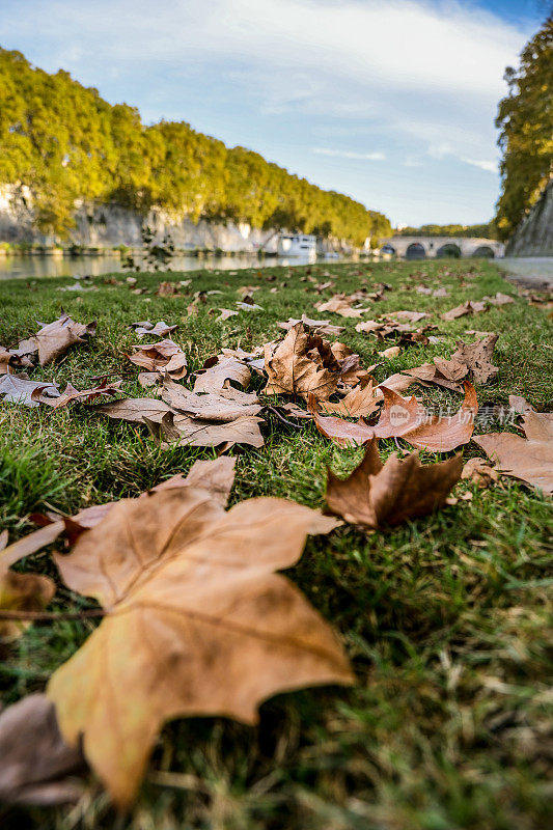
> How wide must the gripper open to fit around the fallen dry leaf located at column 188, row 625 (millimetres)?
160 mm
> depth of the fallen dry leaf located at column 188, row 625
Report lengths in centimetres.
25 cm
